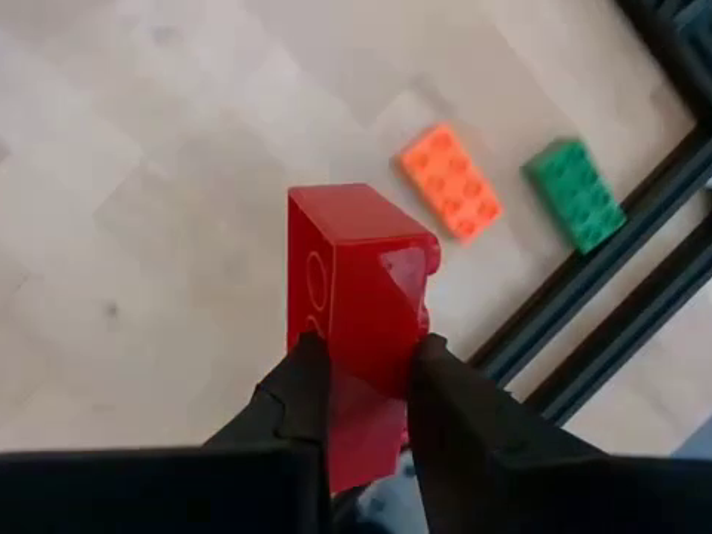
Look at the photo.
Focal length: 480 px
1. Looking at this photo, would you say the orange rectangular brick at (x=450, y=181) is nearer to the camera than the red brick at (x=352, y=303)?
Nope
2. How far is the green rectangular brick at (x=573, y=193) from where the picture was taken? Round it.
29 cm
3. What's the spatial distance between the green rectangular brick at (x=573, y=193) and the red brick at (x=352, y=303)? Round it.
24 cm
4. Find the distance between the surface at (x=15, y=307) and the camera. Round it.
26 cm
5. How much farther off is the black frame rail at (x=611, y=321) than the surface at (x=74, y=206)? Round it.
7 cm
